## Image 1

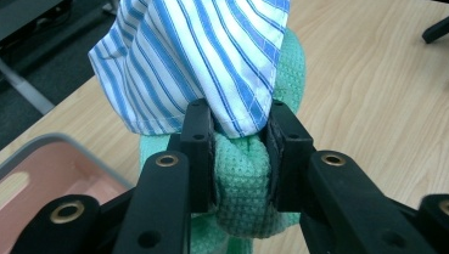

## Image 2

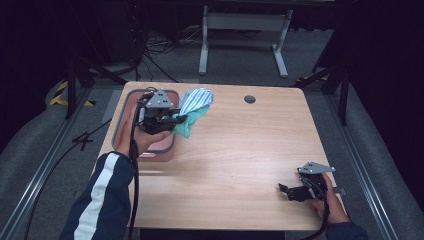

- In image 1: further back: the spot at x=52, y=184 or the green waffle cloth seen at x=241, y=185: spot at x=52, y=184
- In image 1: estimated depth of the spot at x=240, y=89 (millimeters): 99
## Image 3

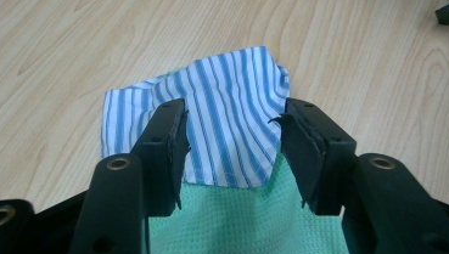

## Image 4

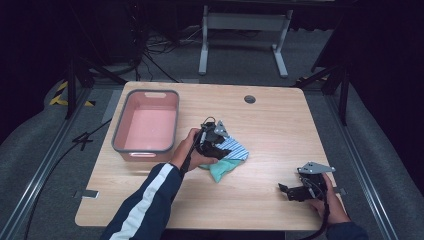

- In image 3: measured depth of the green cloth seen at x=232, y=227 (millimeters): 122
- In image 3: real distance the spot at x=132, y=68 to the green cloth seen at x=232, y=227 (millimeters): 151
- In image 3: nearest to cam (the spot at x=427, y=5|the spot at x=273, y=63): spot at x=273, y=63
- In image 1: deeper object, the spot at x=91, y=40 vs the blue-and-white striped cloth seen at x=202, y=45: spot at x=91, y=40
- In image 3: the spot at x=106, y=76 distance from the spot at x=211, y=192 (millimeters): 137
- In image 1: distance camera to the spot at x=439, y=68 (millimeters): 367
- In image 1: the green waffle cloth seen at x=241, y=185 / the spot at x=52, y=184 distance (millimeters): 301
